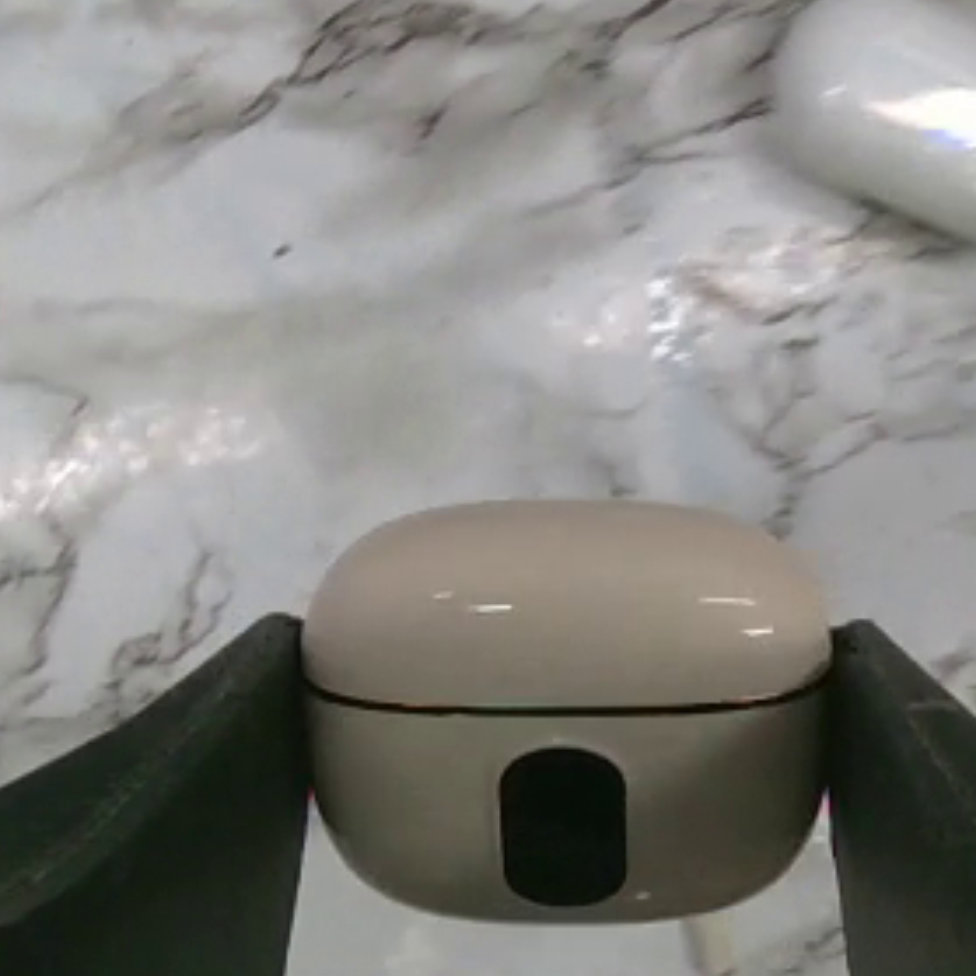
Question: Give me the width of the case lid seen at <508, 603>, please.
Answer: approx. 2.1 centimeters

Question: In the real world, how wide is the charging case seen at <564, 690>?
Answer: approx. 4.9 centimeters

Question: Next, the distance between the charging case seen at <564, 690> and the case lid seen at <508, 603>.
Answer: approx. 1.0 centimeters

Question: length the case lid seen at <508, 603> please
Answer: approx. 5.0 centimeters

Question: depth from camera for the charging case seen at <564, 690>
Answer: approx. 12.7 centimeters

